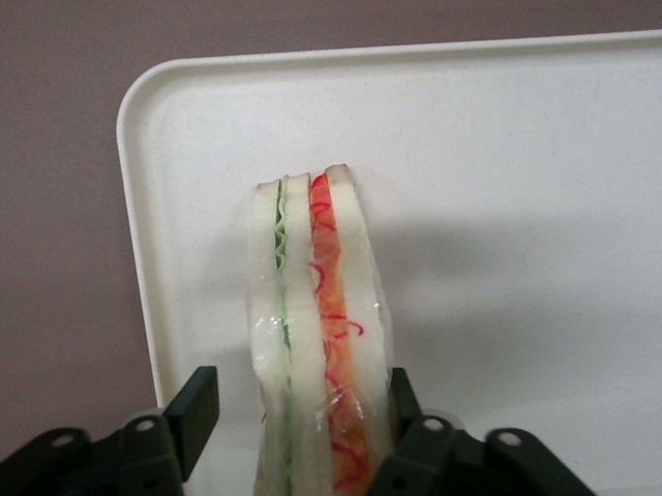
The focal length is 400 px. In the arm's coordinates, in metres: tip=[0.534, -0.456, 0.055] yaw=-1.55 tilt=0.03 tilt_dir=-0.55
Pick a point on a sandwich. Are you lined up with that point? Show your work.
Sandwich: pixel (314, 330)
Going straight down, the gripper lands at: (304, 381)
Error right in the image ≈ 0.006 m
Error up in the image ≈ 0.028 m
Image right, in the arm's axes = (cos(yaw), sin(yaw)) = (cos(-1.55), sin(-1.55)) = (0.021, -1.000)
Image up, in the arm's axes = (-sin(yaw), cos(yaw)) = (1.000, 0.021)
Move = error right × image right + error up × image up = 0.006 × (0.021, -1.000) + 0.028 × (1.000, 0.021) = (0.028, -0.005) m
Target = tip + move = (0.534, -0.456) + (0.028, -0.005) = (0.562, -0.461) m
Distance to move = √(0.028² + (-0.005)²) = 0.028 m
Lined up (within 0.02 m)? 0.028 ≥ 0.02, so no
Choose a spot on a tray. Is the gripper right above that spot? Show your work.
Tray: pixel (497, 155)
Going straight down, the gripper lands at: (304, 381)
Error right in the image ≈ 0.098 m
Error up in the image ≈ 0.094 m
Image right, in the arm's axes = (cos(yaw), sin(yaw)) = (cos(-1.55), sin(-1.55)) = (0.021, -1.000)
Image up, in the arm's axes = (-sin(yaw), cos(yaw)) = (1.000, 0.021)
Move = error right × image right + error up × image up = 0.098 × (0.021, -1.000) + 0.094 × (1.000, 0.021) = (0.096, -0.096) m
Target = tip + move = (0.534, -0.456) + (0.096, -0.096) = (0.630, -0.552) m
Distance to move = √(0.096² + (-0.096)²) = 0.136 m
Lined up (within 0.02 m)? 0.136 ≥ 0.02, so no
